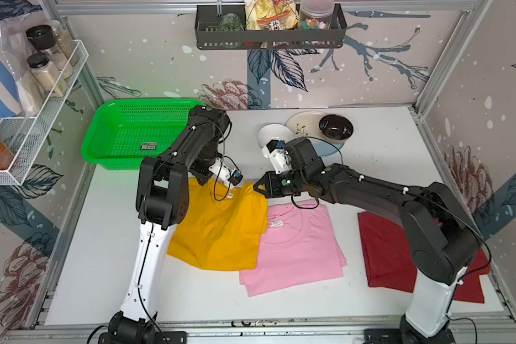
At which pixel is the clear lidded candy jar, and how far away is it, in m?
(316, 9), 0.832 m
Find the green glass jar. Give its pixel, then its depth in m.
(228, 20), 0.915 m
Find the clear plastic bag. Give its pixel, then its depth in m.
(13, 30), 0.718 m
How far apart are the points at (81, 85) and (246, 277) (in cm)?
82.8
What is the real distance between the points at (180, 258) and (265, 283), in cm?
23.6
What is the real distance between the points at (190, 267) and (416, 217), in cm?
58.8
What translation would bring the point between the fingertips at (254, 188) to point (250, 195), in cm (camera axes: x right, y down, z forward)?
-1.1, 1.6, -0.6
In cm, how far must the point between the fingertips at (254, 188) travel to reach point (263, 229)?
10.9
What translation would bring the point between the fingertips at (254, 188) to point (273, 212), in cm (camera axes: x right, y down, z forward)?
5.6, 7.9, 6.0
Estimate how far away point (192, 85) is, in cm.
120.6
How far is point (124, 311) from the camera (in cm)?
65.6
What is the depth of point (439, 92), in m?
1.18
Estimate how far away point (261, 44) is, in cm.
89.0
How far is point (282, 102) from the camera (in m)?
1.26
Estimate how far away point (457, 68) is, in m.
1.08
